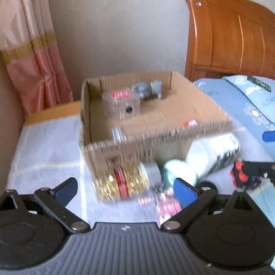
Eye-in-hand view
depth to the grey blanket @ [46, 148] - 280 mm
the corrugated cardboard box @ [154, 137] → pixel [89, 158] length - 90 mm
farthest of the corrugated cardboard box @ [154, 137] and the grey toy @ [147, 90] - The grey toy
